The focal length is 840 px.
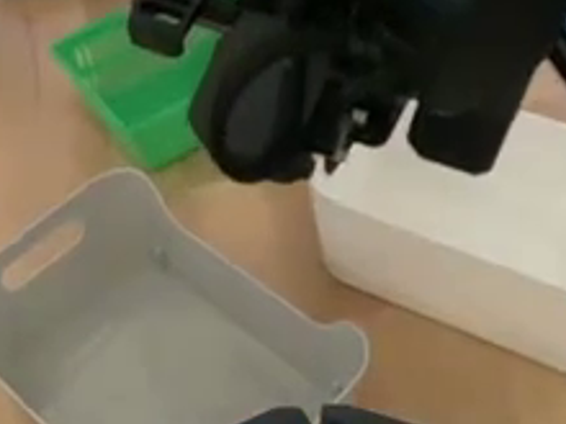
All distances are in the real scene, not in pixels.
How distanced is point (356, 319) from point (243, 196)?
0.435ft

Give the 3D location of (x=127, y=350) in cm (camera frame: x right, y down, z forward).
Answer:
(-9.8, 8.7, 51.2)

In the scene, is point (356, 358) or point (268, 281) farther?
point (268, 281)

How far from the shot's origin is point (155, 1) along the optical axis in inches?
17.15

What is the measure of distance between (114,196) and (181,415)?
0.14 metres

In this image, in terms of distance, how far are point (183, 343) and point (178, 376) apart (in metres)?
0.03

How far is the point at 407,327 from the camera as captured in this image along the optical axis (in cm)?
53.1

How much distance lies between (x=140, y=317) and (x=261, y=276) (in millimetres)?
86

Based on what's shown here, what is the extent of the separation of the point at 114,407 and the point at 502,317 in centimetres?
23.3

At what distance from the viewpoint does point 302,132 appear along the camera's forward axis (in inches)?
14.53

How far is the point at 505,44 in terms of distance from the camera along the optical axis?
318 millimetres

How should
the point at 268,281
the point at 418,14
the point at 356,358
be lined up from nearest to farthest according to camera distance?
the point at 418,14, the point at 356,358, the point at 268,281

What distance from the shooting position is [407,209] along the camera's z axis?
22.84 inches

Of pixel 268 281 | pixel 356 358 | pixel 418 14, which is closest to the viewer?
pixel 418 14

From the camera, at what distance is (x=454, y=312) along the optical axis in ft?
1.65

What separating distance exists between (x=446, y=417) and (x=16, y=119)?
1.325 ft

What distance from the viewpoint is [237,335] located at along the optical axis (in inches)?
20.40

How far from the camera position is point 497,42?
31.5cm

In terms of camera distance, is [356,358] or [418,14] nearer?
[418,14]

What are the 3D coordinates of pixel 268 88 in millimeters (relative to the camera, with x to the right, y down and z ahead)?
(-7, -51, 358)

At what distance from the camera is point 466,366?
0.51 m

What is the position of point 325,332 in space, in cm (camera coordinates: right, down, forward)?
(2.2, 6.6, 44.8)
